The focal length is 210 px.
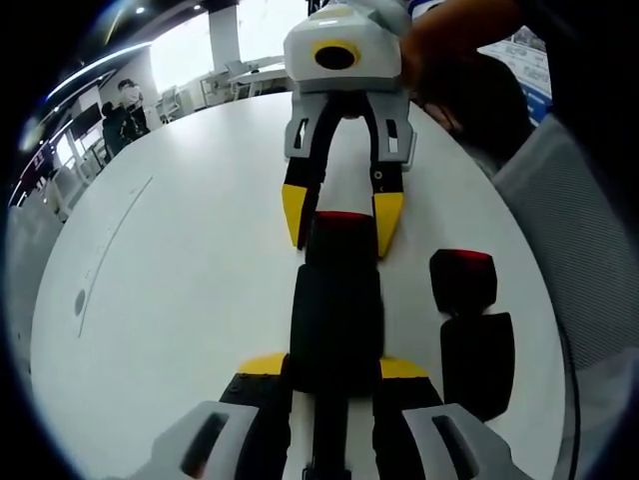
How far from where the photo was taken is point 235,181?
0.222m

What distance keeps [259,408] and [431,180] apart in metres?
0.269

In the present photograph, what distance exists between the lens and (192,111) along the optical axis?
262.1 centimetres

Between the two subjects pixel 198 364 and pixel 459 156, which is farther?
pixel 459 156

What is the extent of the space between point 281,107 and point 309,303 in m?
0.466

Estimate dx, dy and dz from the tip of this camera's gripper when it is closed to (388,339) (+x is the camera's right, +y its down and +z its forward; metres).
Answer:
(0.036, -0.003, 0.013)

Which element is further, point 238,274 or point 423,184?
point 423,184

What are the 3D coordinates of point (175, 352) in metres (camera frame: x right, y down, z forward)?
(-0.116, 0.074, 0.116)

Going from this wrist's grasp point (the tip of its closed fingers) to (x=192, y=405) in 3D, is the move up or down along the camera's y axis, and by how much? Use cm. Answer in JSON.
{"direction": "down", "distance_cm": 4.6}

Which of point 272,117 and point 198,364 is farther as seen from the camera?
point 272,117

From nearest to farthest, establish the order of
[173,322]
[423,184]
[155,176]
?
[173,322], [423,184], [155,176]

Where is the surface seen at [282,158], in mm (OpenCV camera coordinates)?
(-60, -123, 247)

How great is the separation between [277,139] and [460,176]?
10.76 inches

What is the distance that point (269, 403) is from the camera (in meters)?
0.067

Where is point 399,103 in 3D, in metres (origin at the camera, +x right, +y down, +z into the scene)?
(0.052, -0.110, 0.119)

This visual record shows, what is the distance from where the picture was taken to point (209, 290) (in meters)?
0.147

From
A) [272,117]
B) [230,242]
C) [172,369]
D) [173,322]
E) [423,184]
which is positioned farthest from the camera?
[272,117]

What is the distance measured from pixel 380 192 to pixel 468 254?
0.079m

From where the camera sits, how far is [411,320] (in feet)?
0.443

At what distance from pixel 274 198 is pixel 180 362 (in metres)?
0.171

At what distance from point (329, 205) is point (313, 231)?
60 mm

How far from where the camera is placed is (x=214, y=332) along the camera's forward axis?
5.05 inches

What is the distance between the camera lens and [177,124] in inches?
17.12

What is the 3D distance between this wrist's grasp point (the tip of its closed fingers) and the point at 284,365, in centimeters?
3.3

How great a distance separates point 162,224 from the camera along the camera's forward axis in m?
0.188

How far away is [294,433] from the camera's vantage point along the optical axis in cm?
9.4

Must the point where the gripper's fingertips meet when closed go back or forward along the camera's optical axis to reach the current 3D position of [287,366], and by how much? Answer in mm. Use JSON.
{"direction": "back", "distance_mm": 19}
